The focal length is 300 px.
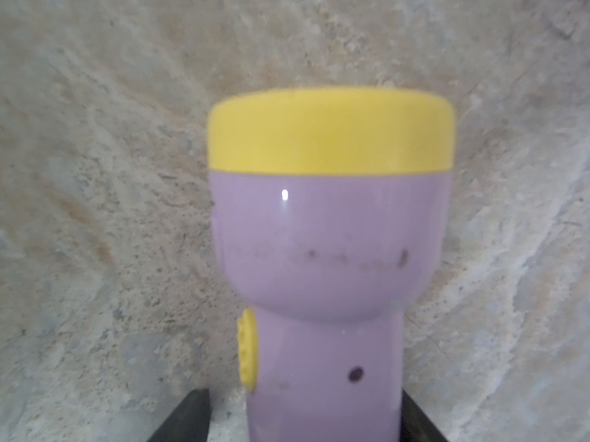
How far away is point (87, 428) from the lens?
9.8 cm

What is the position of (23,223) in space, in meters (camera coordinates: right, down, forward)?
(-0.077, 0.001, 0.086)

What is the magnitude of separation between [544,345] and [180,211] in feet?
0.392

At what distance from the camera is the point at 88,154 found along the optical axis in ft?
0.275

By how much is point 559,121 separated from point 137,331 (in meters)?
0.135

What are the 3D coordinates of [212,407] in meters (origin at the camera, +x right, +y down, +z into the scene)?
(-0.026, 0.056, 0.097)

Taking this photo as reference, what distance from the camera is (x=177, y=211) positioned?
0.087 m

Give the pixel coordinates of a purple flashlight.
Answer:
(326,270)

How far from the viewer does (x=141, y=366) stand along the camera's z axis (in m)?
0.094

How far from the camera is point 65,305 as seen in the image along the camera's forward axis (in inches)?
3.56

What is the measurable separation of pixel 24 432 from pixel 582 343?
0.598 feet

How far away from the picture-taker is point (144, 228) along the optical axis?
0.286 ft

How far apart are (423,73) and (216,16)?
0.184 feet

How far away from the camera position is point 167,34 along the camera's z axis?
8.0cm

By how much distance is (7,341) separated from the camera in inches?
3.63
